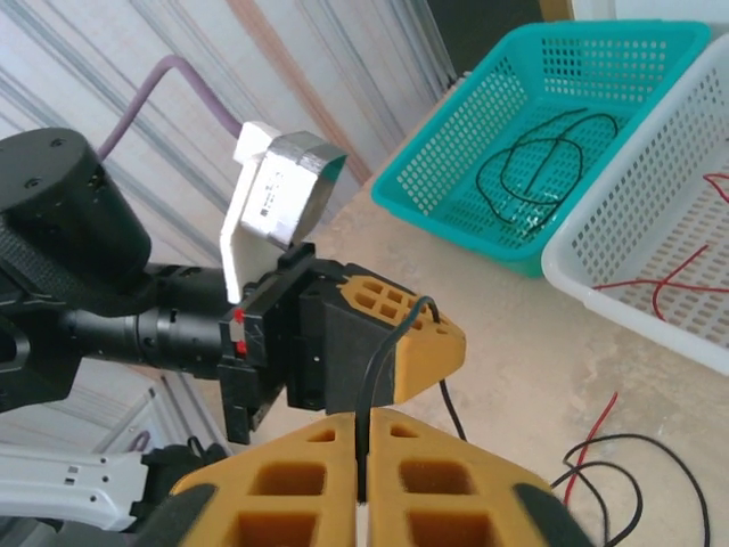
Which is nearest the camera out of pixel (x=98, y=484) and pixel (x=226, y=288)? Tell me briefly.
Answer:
That's pixel (x=226, y=288).
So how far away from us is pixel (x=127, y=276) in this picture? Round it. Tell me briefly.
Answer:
Somewhere near 20 cm.
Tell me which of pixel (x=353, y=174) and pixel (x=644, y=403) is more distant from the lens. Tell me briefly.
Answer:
I'd go with pixel (x=353, y=174).
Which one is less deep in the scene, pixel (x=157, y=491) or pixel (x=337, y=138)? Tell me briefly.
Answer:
That's pixel (x=157, y=491).
